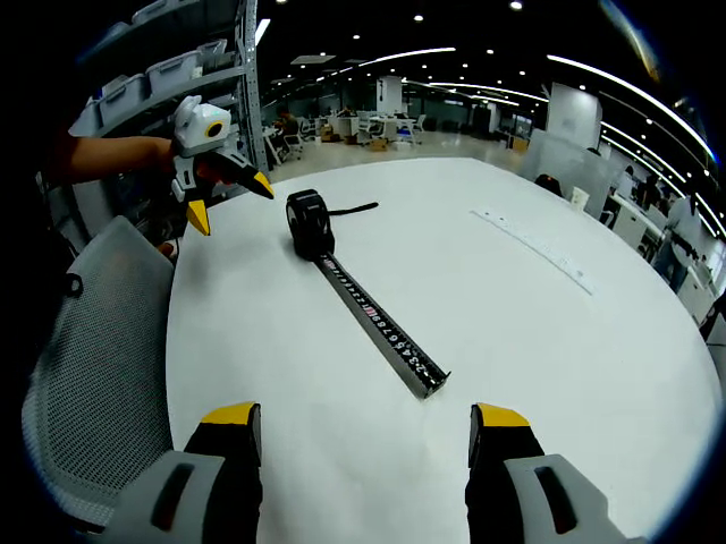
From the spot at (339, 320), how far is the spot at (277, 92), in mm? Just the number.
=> 6387
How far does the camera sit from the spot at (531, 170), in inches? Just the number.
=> 32.6
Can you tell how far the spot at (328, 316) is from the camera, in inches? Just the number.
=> 9.9
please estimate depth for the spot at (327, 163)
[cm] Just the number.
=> 330.5
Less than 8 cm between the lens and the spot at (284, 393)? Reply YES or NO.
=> NO
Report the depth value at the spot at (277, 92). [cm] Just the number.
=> 398.5
